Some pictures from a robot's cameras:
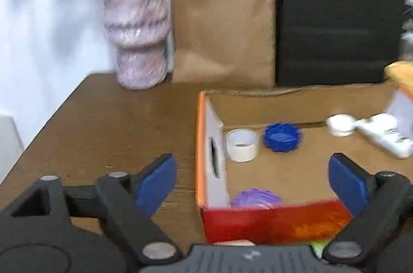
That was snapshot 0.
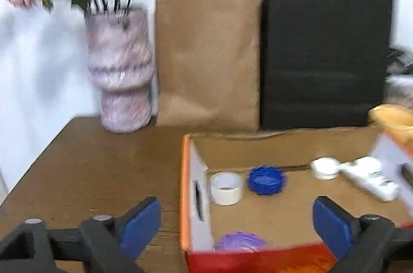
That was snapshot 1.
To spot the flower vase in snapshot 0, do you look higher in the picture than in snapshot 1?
Yes.

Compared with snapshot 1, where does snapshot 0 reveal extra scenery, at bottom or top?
Bottom.

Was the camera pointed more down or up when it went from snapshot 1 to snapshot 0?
Down.

